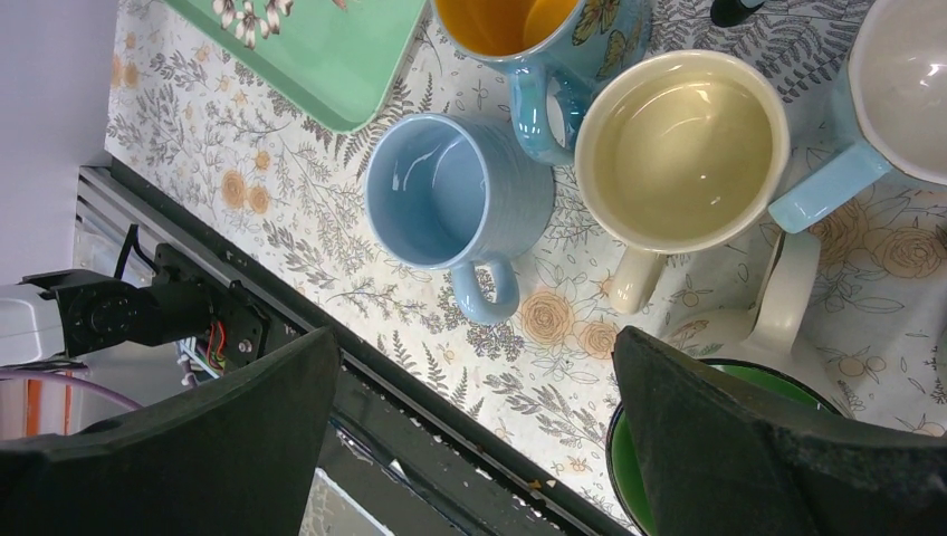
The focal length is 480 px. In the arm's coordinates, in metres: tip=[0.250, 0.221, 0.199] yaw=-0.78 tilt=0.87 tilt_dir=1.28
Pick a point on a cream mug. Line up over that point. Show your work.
Cream mug: at (681, 147)
Spot straight below the gripper: (624, 266)
Offset right in the picture ~ 0.032 m
Offset up in the picture ~ 0.073 m
Picture right, in the arm's axes = (cos(yaw), sin(yaw)) = (cos(-0.78), sin(-0.78)) = (0.711, -0.703)
Picture up, in the arm's axes = (-sin(yaw), cos(yaw)) = (0.703, 0.711)
Move = offset right * picture right + offset up * picture up = 0.032 * (0.711, -0.703) + 0.073 * (0.703, 0.711) = (0.074, 0.029) m
Goal = tip + move = (0.250, 0.221) + (0.074, 0.029) = (0.324, 0.250) m
Length of the move = sqrt(0.074**2 + 0.029**2) = 0.079 m
Lined up before the move (within 0.02 m)? 0.079 >= 0.02, so no
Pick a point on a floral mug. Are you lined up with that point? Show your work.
Floral mug: at (725, 337)
Spot straight below the gripper: (624, 266)
Offset right in the picture ~ 0.064 m
Offset up in the picture ~ -0.021 m
Picture right, in the arm's axes = (cos(yaw), sin(yaw)) = (cos(-0.78), sin(-0.78)) = (0.711, -0.703)
Picture up, in the arm's axes = (-sin(yaw), cos(yaw)) = (0.703, 0.711)
Move = offset right * picture right + offset up * picture up = 0.064 * (0.711, -0.703) + (-0.021) * (0.703, 0.711) = (0.031, -0.060) m
Goal = tip + move = (0.250, 0.221) + (0.031, -0.060) = (0.281, 0.161) m
Length of the move = sqrt(0.031**2 + (-0.060)**2) = 0.068 m
Lined up (within 0.02 m)? 0.068 >= 0.02, so no
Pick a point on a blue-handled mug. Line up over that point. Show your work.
Blue-handled mug: at (563, 44)
Spot straight below the gripper: (624, 266)
Offset right in the picture ~ -0.004 m
Offset up in the picture ~ 0.110 m
Picture right, in the arm's axes = (cos(yaw), sin(yaw)) = (cos(-0.78), sin(-0.78)) = (0.711, -0.703)
Picture up, in the arm's axes = (-sin(yaw), cos(yaw)) = (0.703, 0.711)
Move = offset right * picture right + offset up * picture up = -0.004 * (0.711, -0.703) + 0.110 * (0.703, 0.711) = (0.074, 0.081) m
Goal = tip + move = (0.250, 0.221) + (0.074, 0.081) = (0.324, 0.302) m
Length of the move = sqrt(0.074**2 + 0.081**2) = 0.110 m
Lined up before the move (within 0.02 m)? 0.110 >= 0.02, so no
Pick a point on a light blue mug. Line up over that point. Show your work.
Light blue mug: at (458, 190)
Spot straight below the gripper: (624, 266)
Offset right in the picture ~ -0.123 m
Offset up in the picture ~ 0.052 m
Picture right, in the arm's axes = (cos(yaw), sin(yaw)) = (cos(-0.78), sin(-0.78)) = (0.711, -0.703)
Picture up, in the arm's axes = (-sin(yaw), cos(yaw)) = (0.703, 0.711)
Move = offset right * picture right + offset up * picture up = -0.123 * (0.711, -0.703) + 0.052 * (0.703, 0.711) = (-0.051, 0.123) m
Goal = tip + move = (0.250, 0.221) + (-0.051, 0.123) = (0.199, 0.344) m
Length of the move = sqrt((-0.051)**2 + 0.123**2) = 0.133 m
Lined up before the move (within 0.02 m)? 0.133 >= 0.02, so no
